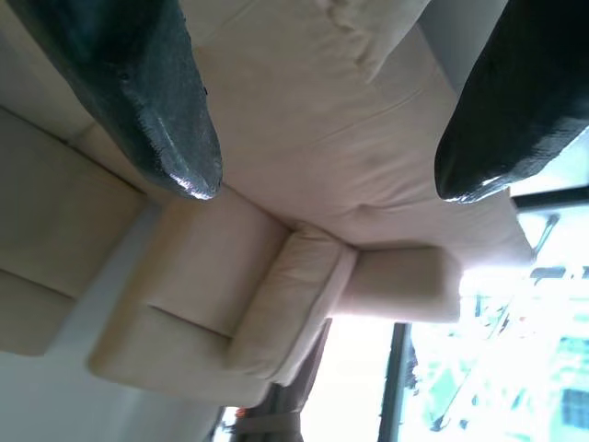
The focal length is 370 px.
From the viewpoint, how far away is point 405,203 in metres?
0.904

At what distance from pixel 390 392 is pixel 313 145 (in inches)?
37.97

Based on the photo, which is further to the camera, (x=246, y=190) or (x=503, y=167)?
(x=246, y=190)

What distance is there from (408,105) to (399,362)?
3.309 ft

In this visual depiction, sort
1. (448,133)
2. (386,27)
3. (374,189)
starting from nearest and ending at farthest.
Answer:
(448,133)
(386,27)
(374,189)

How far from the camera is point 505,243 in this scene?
0.974 m

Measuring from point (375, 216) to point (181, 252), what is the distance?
0.511 meters

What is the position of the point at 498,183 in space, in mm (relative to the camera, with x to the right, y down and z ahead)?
(46, -9, 83)

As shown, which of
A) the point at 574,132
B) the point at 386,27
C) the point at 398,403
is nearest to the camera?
the point at 574,132

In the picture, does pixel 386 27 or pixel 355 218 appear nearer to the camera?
pixel 386 27

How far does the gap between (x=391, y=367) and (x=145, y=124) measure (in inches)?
56.45

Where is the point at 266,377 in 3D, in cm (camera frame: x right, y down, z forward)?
(-8.1, 44.2, 106.7)

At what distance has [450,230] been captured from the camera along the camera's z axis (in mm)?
953

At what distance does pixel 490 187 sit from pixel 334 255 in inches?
39.52

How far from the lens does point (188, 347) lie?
0.985 metres

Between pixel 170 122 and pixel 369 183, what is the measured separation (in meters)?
0.835

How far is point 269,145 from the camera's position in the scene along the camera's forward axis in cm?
83.7

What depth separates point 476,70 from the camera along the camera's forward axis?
0.080m

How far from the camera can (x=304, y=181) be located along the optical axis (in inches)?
35.54

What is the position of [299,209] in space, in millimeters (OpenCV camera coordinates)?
(14, -42, 1005)

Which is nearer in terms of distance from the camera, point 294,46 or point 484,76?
point 484,76

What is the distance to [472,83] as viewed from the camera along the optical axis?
8.2cm

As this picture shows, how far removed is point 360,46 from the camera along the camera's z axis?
423mm
